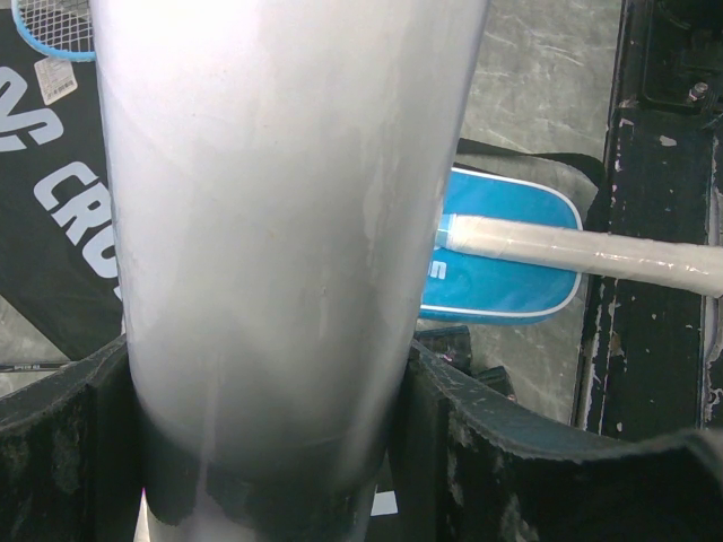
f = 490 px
Prompt: Which way should the camera pan to bring the white tube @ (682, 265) to the middle of the frame: right or left?
Response: Right.

Prompt: Which direction, left or right, would the white tube travel in this view if relocated to the gripper's other side?
Response: Left.

